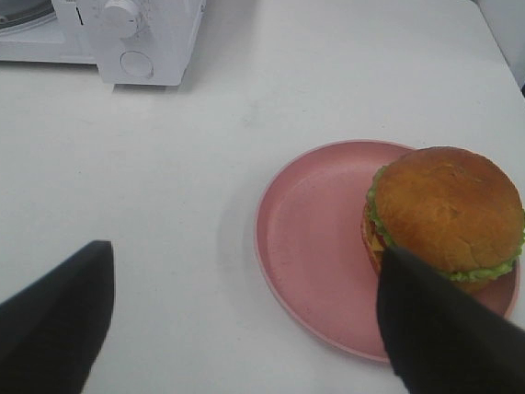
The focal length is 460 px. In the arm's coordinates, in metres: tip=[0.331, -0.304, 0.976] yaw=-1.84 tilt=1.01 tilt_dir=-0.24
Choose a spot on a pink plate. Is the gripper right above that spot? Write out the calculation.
Pink plate: pixel (315, 238)
Where the gripper would land: below the picture
Offset right in the picture ≈ 0.048 m
Offset up in the picture ≈ 0.128 m
Picture right, in the arm's axes = (cos(yaw), sin(yaw)) = (cos(-1.84), sin(-1.84)) = (-0.266, -0.964)
Picture up, in the arm's axes = (-sin(yaw), cos(yaw)) = (0.964, -0.266)
Move = offset right × picture right + offset up × picture up = 0.048 × (-0.266, -0.964) + 0.128 × (0.964, -0.266) = (0.111, -0.080) m
New position = tip + move = (0.331, -0.304) + (0.111, -0.080) = (0.442, -0.384) m
Distance to move = √(0.111² + (-0.080)²) = 0.137 m
Lined up (within 0.02 m)? 0.137 ≥ 0.02, so no
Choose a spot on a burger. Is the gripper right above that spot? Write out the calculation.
Burger: pixel (449, 205)
Where the gripper would land: below the picture
Offset right in the picture ≈ 0.121 m
Offset up in the picture ≈ 0.102 m
Picture right, in the arm's axes = (cos(yaw), sin(yaw)) = (cos(-1.84), sin(-1.84)) = (-0.266, -0.964)
Picture up, in the arm's axes = (-sin(yaw), cos(yaw)) = (0.964, -0.266)
Move = offset right × picture right + offset up × picture up = 0.121 × (-0.266, -0.964) + 0.102 × (0.964, -0.266) = (0.066, -0.144) m
New position = tip + move = (0.331, -0.304) + (0.066, -0.144) = (0.397, -0.448) m
Distance to move = √(0.066² + (-0.144)²) = 0.158 m
Lined up (within 0.02 m)? 0.158 ≥ 0.02, so no
